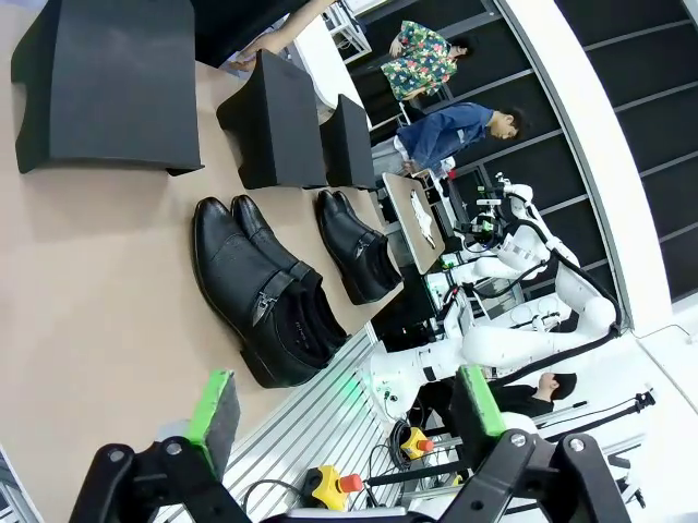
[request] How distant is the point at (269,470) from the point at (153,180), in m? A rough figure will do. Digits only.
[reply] 0.53
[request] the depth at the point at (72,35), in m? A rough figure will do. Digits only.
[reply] 0.26
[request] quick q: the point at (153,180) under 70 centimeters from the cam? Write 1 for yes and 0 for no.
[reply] 1
